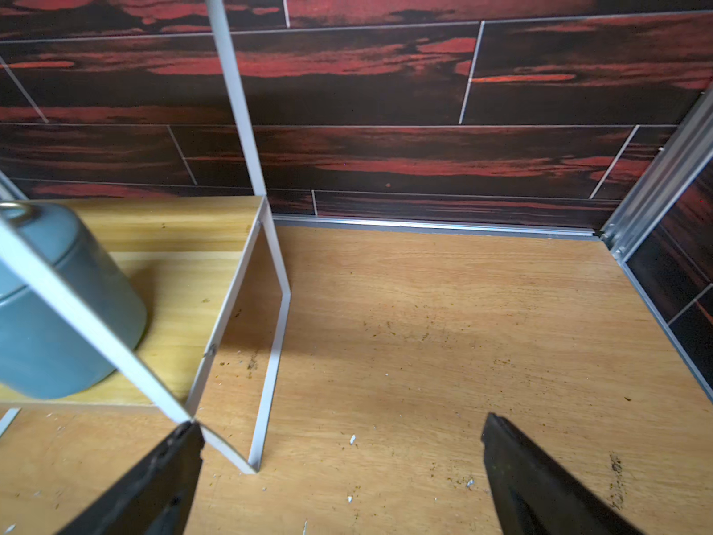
Point column 216, row 487 vs point column 130, row 372: is the first one farther from the camera? Return a boolean.
true
depth from camera for point column 319, row 482
10.8 inches
What's the as-the-crow-flies distance from point column 216, row 487 to point column 130, row 372?
8.2 inches
Please compute the straight-line distance between point column 319, row 482 and point column 386, row 105.
16.7 inches
depth of point column 105, row 464
11.0 inches
what depth is point column 386, row 105 at
16.3 inches
